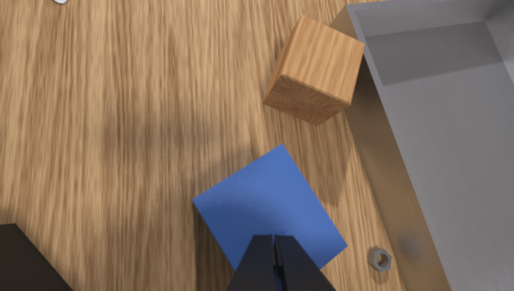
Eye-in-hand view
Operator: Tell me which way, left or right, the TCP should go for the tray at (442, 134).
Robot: right
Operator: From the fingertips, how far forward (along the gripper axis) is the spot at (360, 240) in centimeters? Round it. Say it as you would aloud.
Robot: six centimetres
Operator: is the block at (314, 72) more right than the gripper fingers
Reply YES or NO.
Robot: YES
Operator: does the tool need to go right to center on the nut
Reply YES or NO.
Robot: YES
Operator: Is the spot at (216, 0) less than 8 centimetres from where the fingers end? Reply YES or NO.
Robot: NO
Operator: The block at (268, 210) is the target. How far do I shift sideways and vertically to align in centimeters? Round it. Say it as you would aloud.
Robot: left zero centimetres; up one centimetre
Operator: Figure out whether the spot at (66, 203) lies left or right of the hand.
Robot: left
